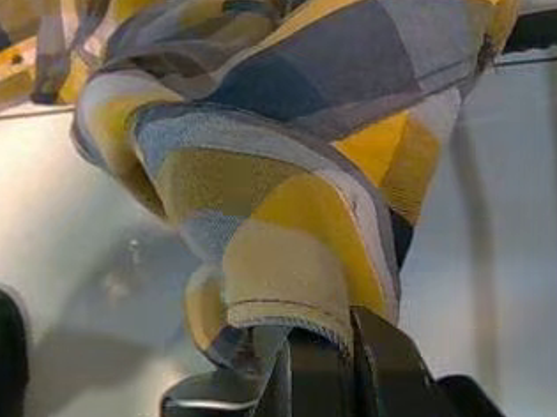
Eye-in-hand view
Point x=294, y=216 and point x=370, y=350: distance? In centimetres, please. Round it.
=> Roughly 4 cm in a straight line.
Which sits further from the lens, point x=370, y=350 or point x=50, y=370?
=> My answer is point x=50, y=370.
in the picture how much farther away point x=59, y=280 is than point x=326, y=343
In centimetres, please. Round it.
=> 57 cm.
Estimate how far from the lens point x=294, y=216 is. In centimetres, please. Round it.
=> Depth: 12 cm.
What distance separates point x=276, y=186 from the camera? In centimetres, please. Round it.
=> 13 cm, roughly.
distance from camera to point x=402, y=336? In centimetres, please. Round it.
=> The depth is 10 cm.
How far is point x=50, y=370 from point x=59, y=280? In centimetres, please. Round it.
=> They're about 9 cm apart.
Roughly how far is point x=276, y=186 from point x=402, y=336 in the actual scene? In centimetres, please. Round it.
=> 4 cm
